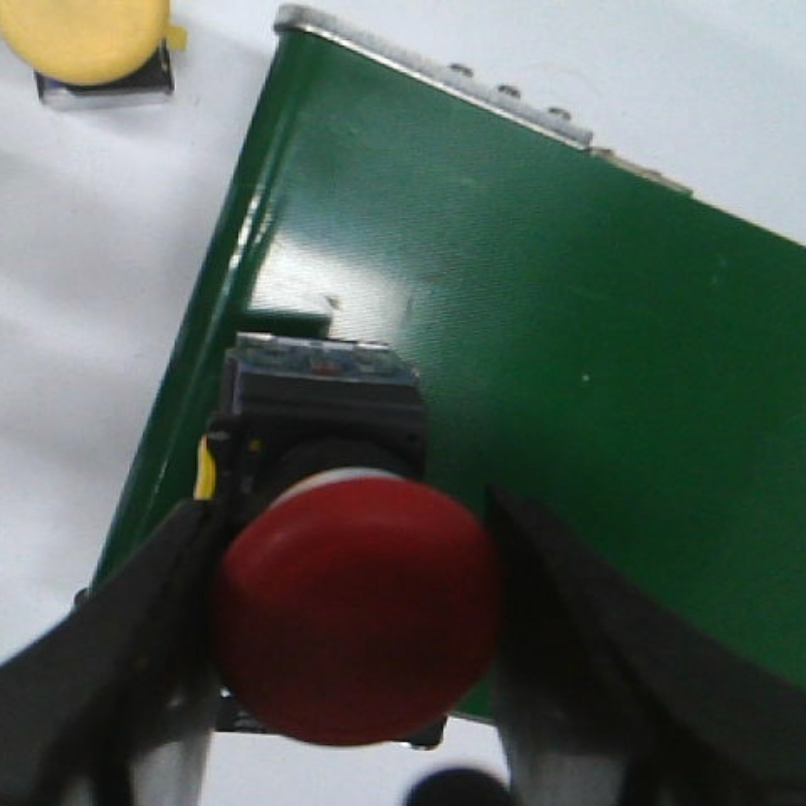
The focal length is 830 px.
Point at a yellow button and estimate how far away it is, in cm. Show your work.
Position in the image: (86, 42)
Endpoints: (7, 42), (158, 42)
Size in the image = 158 - 7 = 151 px
True size: about 3.1 cm
Distance from the camera = focal length * true size / size in the image = 830 * 3.1 / 151 = 17.0 cm
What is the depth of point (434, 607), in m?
0.102
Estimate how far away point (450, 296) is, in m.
0.209
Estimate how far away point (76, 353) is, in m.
0.259
